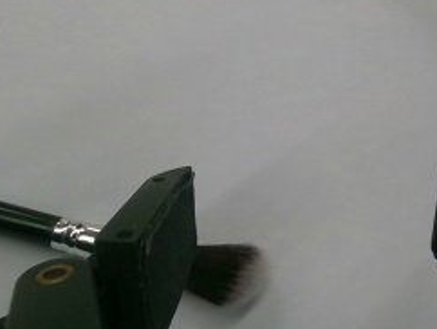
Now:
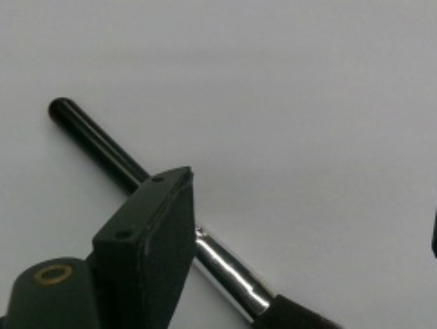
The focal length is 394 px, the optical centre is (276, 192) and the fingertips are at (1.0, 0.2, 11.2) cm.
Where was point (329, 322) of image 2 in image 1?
[239, 245]
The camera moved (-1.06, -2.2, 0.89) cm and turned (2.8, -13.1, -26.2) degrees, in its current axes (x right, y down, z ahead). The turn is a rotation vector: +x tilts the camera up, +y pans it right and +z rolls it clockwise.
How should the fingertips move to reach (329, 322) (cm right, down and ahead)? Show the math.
In image 1: (239, 245)
Lens distortion: small
With the camera's turn undone = (239, 245) rotated by (-2.8, 13.1, 26.2) degrees = (302, 262)
Shift in y = 262 - 322 = -60 px
Pixels from centre = 262 - 192 = 70 px
Depth = (focal length * move down - pixels from centre * move ahead) / shift = (394 * (-2.2) - 70 * 0.89) / (-60) = (-866.8 - 62.3) / (-60) = -929.1 / (-60) = 15.5 cm
Right of the camera = (x - centre x) * depth / focal length = (329 - 276) * 15.5 / 394 = 2.1 cm
Down from the camera = (y - centre y) * depth / focal length = (322 - 192) * 15.5 / 394 = 5.1 cm
Offset = (right, down, depth) - fingertips = (2.1, 5.1, 15.5) - (1.0, 0.2, 11.2) = (1.1, 4.9, 4.3) cm
Between the fingers? no
